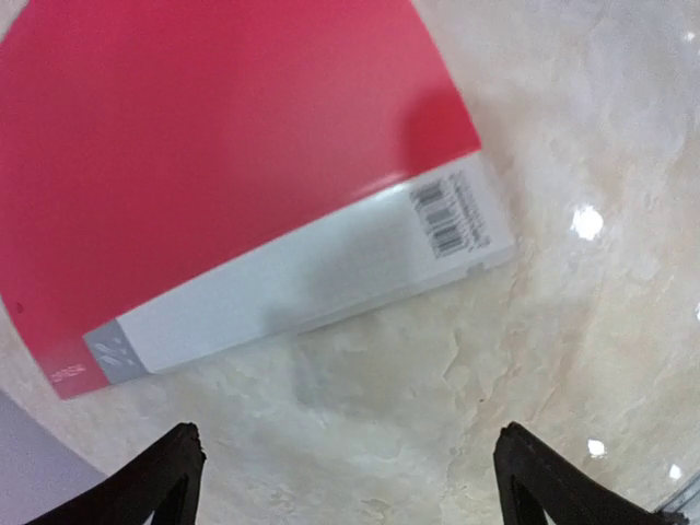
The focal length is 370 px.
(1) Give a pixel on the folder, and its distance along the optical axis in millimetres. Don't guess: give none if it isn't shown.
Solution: (220,153), 136 mm
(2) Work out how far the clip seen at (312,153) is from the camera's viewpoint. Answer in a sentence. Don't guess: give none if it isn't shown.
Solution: none
